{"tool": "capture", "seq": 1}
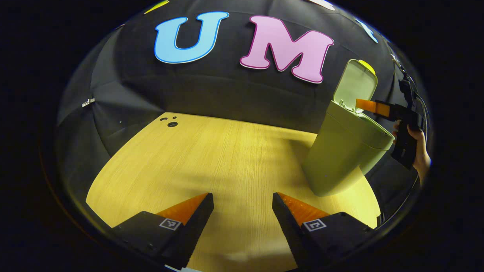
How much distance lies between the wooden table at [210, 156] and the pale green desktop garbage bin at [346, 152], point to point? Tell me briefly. Straight line: 414 mm.
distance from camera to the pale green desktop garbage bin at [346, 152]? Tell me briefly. Around 217 mm.
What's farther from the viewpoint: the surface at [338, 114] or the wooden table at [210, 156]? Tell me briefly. Farther: the wooden table at [210, 156]
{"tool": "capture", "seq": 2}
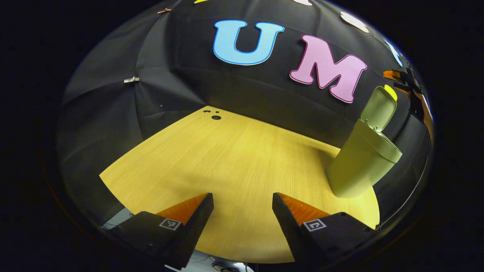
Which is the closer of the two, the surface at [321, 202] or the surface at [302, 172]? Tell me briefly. The surface at [321, 202] is closer to the camera.
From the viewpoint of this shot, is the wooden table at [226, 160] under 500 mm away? yes
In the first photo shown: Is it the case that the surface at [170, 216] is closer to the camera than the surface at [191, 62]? yes
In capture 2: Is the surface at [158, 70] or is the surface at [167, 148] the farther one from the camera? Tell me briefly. That's the surface at [158, 70].
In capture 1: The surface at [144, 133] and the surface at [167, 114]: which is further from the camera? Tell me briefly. I think the surface at [167, 114].
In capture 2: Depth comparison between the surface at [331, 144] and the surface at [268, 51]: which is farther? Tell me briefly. The surface at [331, 144] lies farther out.
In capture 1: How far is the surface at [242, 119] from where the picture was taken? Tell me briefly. Roughly 639 mm.
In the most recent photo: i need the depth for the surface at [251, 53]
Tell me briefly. Looks like 468 mm.
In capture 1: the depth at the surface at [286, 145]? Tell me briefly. That's 553 mm.
